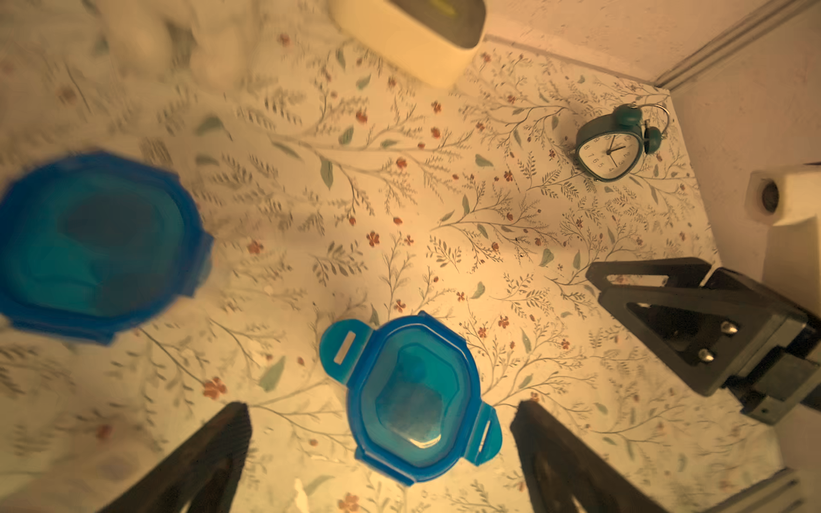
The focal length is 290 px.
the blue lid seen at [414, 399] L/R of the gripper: Right
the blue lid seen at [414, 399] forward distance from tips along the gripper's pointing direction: 0.057 meters
